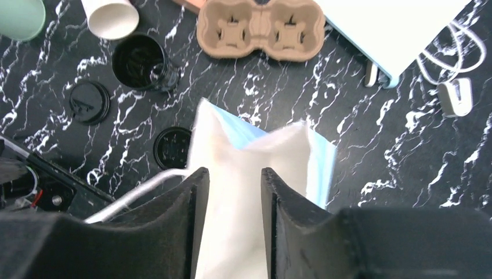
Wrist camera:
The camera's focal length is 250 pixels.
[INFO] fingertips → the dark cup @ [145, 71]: 39.9 cm
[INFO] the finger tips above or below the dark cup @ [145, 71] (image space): below
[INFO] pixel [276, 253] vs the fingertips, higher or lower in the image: lower
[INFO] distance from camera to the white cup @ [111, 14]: 44.2 cm
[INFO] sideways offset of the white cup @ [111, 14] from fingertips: left: 22.6 cm
